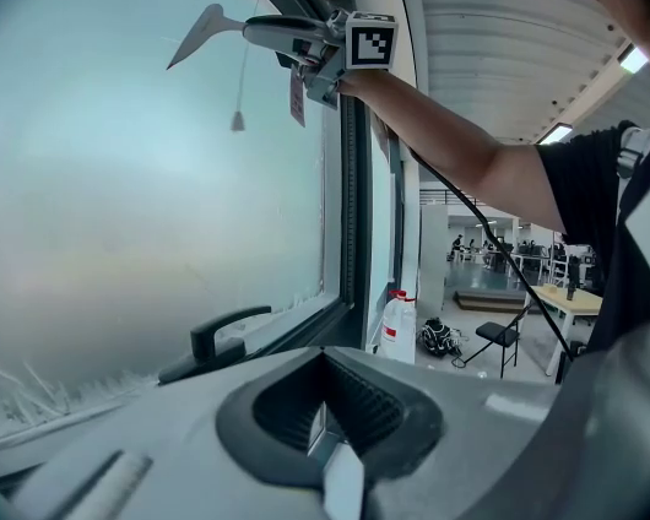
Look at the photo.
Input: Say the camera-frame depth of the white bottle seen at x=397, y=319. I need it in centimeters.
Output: ~133.4 centimeters
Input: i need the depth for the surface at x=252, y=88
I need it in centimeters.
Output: ~23.8 centimeters
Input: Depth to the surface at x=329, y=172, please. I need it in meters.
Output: ~0.494 meters
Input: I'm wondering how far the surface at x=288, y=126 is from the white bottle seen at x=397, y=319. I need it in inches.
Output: ~54.8 inches
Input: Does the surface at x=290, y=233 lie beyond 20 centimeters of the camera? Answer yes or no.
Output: Yes
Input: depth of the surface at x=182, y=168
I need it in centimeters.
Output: ~17.3 centimeters
